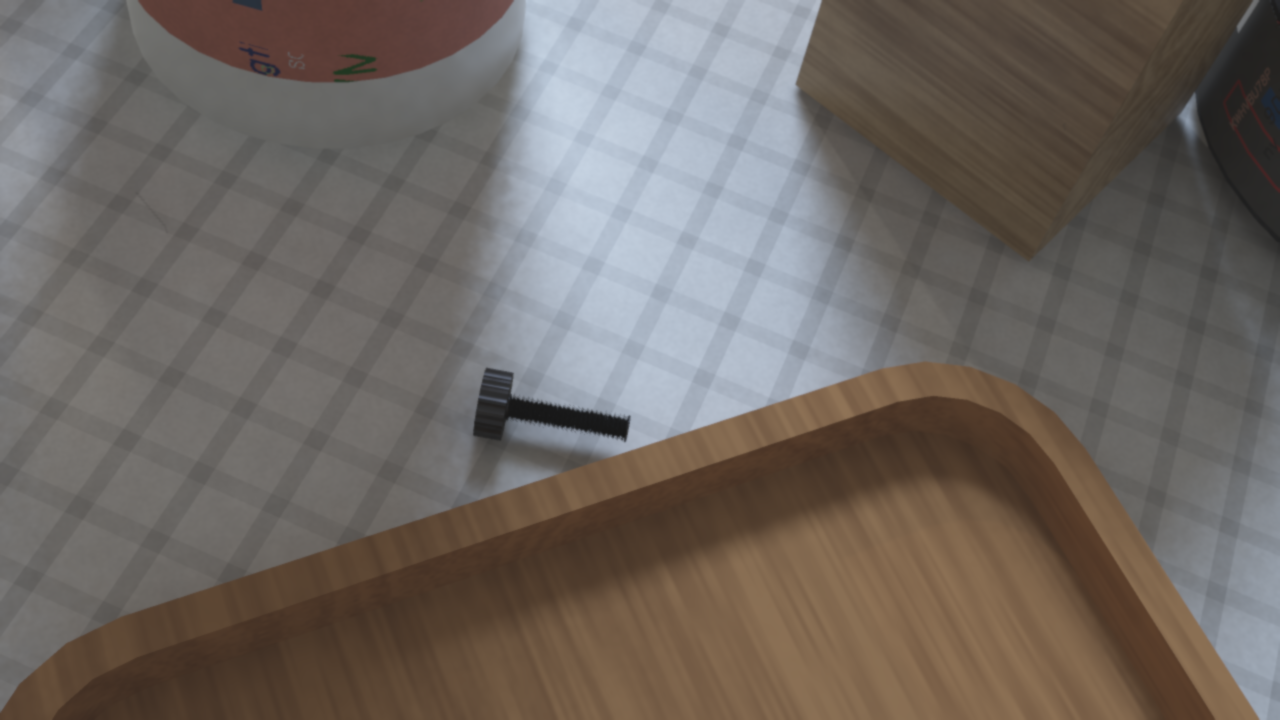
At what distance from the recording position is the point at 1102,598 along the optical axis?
204mm

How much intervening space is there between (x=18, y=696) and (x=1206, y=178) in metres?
0.198

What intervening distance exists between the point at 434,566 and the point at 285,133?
0.079m

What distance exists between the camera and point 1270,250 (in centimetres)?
24.8

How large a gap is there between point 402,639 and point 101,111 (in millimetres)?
100

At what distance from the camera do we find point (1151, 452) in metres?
0.224

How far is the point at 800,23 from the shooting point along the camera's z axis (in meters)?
0.262

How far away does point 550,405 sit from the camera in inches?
8.18

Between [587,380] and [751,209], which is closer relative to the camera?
[587,380]

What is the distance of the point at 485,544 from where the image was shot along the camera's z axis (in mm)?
189

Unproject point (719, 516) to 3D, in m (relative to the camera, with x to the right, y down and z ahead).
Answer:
(0.011, 0.021, 0.205)

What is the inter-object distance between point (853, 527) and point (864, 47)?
78 mm

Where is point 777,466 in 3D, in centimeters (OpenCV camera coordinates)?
(1.9, 1.5, 20.9)

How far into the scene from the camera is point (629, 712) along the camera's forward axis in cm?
18.9

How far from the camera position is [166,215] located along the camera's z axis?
8.80 inches

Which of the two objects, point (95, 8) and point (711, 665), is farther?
point (95, 8)

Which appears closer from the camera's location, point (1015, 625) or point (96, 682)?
point (96, 682)
